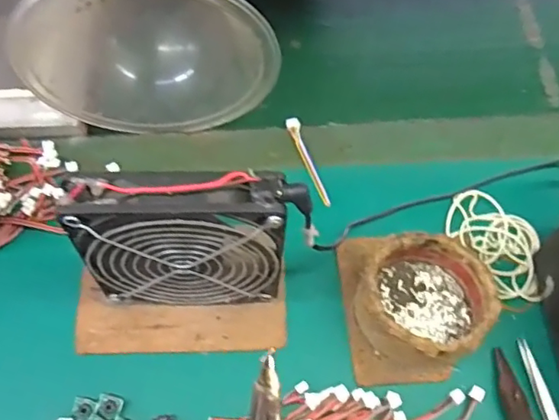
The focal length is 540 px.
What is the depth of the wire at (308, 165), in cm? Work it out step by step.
Edge pixels: (289, 118), (330, 206)
True size ≈ 7.8 cm
Size in the image = √((330 - 289)² + (206 - 118)²) = 97 px
Depth = focal length × true size / size in the image = 540 × 7.8 / 97 = 43.4 cm
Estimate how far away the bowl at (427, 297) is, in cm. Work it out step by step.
Edge pixels: (354, 301), (501, 302)
True size ≈ 9.8 cm
Size in the image = √((501 - 354)² + (302 - 301)²) = 147 px
Depth = focal length × true size / size in the image = 540 × 9.8 / 147 = 36.0 cm
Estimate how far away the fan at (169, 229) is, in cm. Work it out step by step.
Edge pixels: (58, 216), (311, 213)
True size ≈ 15.5 cm
Size in the image = √((311 - 58)² + (216 - 213)²) = 253 px
Depth = focal length × true size / size in the image = 540 × 15.5 / 253 = 33.1 cm
